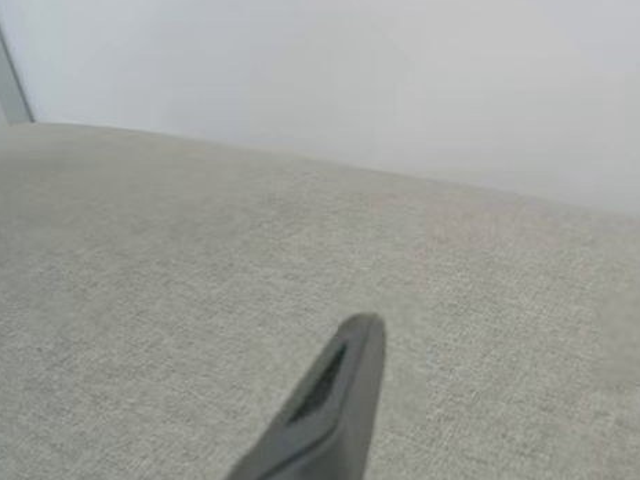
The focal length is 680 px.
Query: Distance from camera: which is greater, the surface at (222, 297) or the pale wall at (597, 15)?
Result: The pale wall at (597, 15).
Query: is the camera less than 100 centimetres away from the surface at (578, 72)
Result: Yes.
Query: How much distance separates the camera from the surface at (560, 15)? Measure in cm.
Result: Around 52.1 centimetres.
